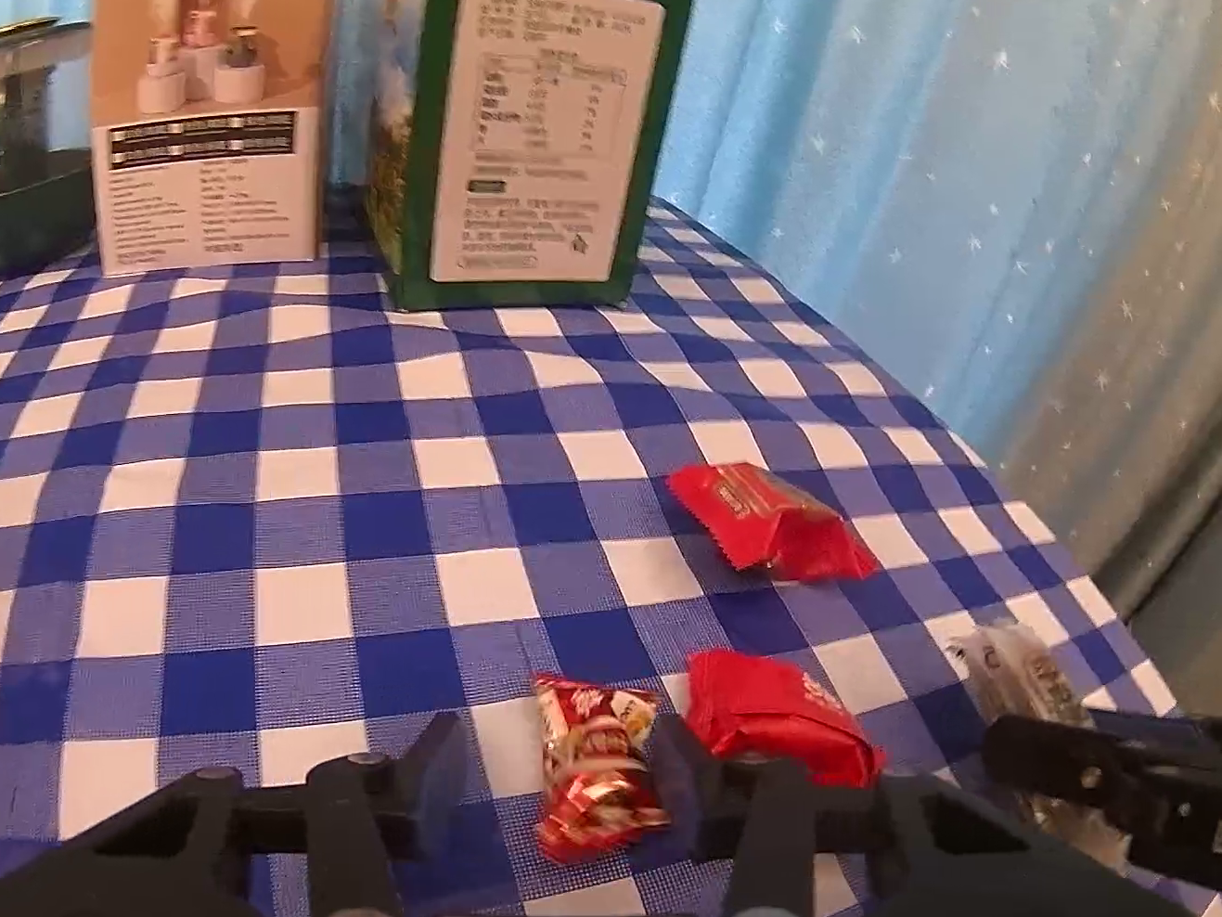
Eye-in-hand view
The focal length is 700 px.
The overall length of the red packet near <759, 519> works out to 7.4 cm.
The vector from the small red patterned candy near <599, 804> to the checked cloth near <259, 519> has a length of 14.1 cm.
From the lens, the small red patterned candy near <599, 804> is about 14.3 cm away.
